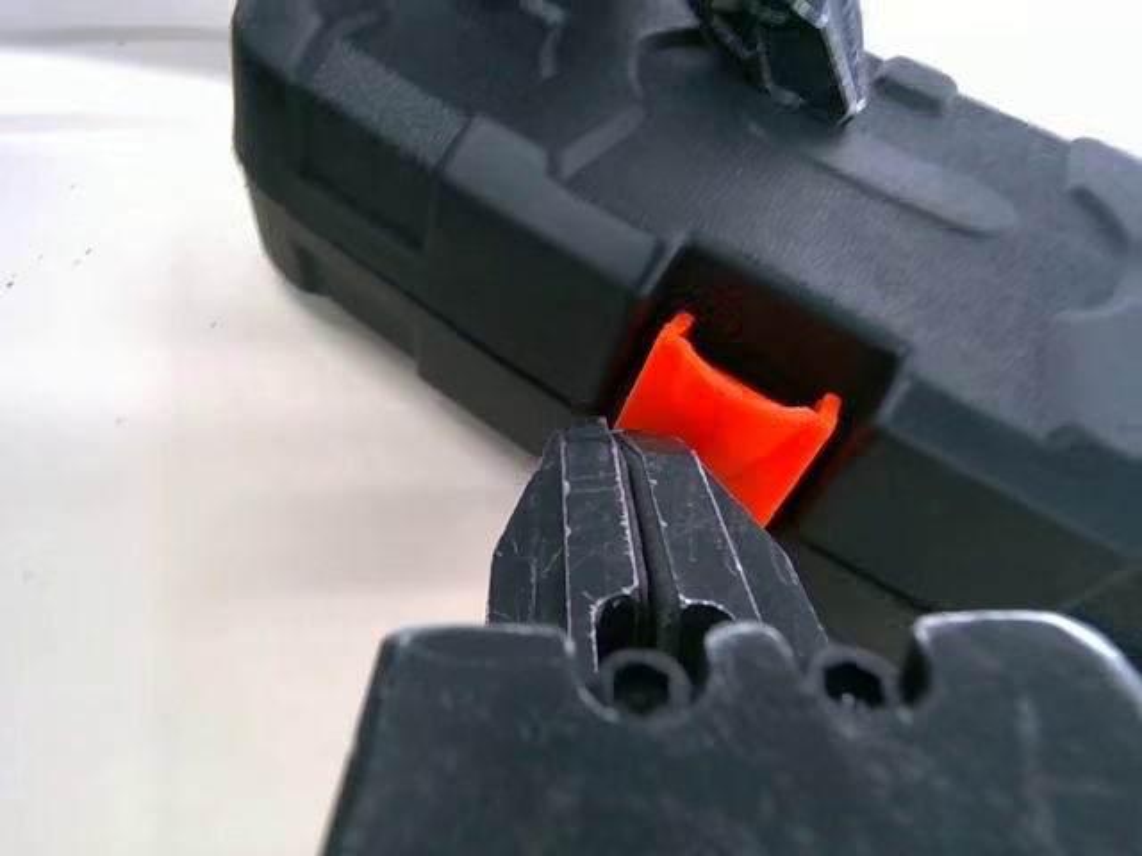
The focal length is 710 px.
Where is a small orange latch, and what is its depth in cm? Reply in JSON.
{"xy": [759, 444], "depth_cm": 9.2}
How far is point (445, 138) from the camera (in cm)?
11.4
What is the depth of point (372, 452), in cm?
14.1
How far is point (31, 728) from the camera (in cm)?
10.1
